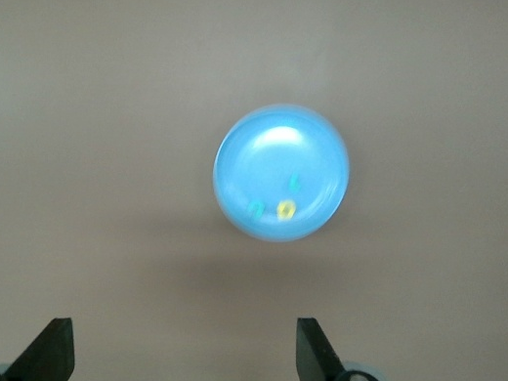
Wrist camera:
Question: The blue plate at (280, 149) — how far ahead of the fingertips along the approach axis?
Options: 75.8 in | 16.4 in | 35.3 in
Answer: 16.4 in

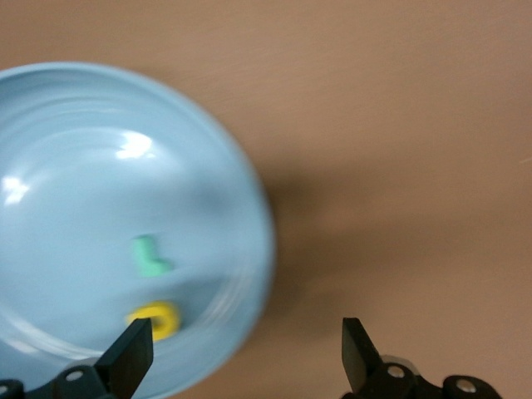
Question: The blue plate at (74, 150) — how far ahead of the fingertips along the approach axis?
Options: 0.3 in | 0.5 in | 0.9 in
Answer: 0.9 in

